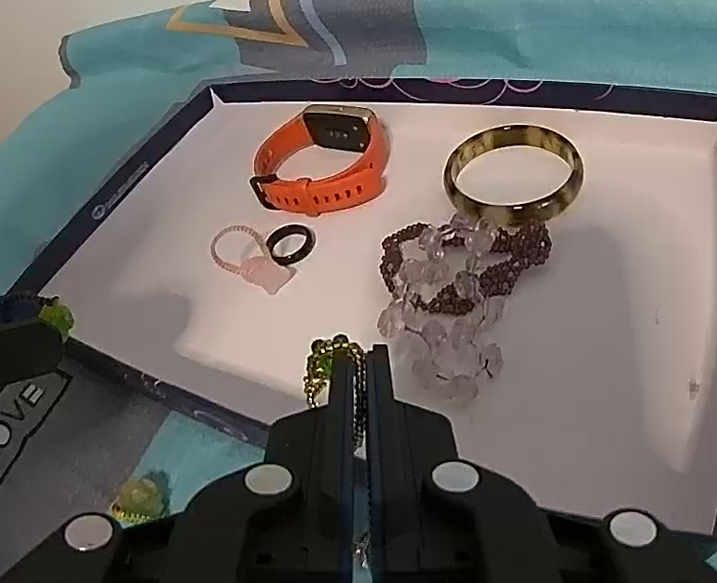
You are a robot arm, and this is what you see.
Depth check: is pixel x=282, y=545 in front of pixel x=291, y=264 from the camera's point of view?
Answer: Yes.
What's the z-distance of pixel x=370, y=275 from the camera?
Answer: Approximately 23.1cm.
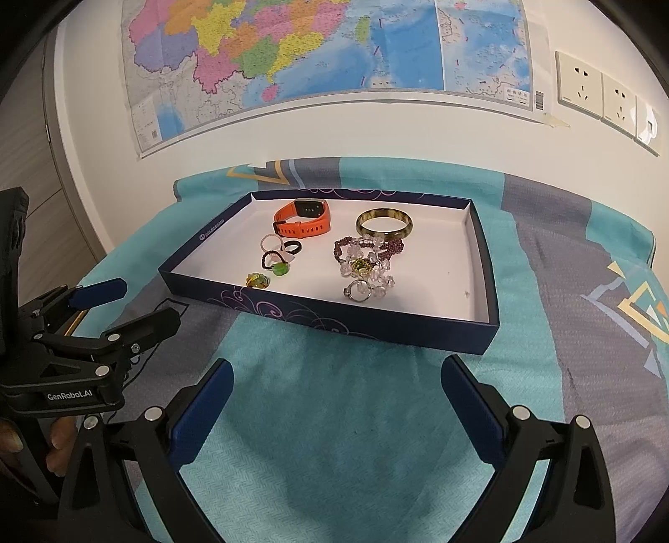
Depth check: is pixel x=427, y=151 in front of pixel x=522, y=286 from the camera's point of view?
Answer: No.
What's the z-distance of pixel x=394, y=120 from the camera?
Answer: Approximately 31.1cm.
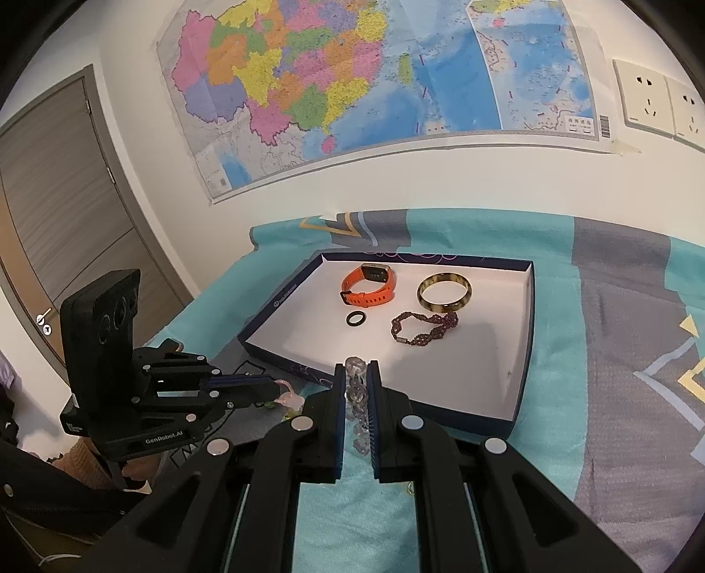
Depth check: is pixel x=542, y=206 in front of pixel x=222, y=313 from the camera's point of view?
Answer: Yes.
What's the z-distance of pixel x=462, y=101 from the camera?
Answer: Approximately 25.0cm.
